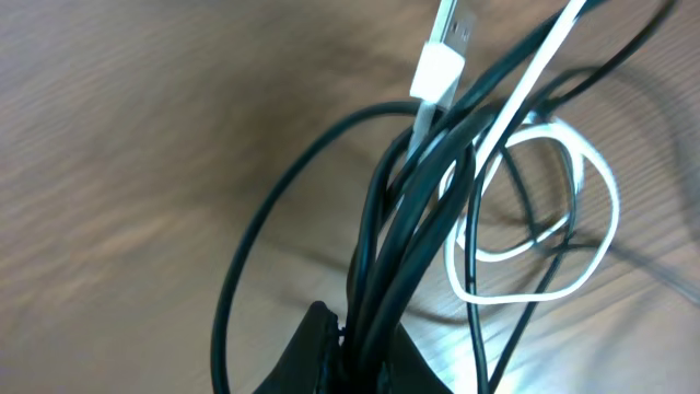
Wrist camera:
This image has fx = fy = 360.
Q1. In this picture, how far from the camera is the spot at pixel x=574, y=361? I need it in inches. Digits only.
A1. 8.4

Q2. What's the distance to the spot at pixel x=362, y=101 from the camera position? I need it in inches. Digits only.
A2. 9.2

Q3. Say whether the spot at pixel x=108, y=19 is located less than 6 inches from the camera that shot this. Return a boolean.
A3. False

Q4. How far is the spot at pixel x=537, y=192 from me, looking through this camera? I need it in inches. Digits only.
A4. 8.9

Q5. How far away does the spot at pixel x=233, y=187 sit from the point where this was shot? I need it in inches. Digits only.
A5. 8.9

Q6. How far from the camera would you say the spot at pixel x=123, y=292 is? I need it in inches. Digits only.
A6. 8.6

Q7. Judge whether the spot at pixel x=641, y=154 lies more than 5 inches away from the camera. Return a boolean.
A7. True

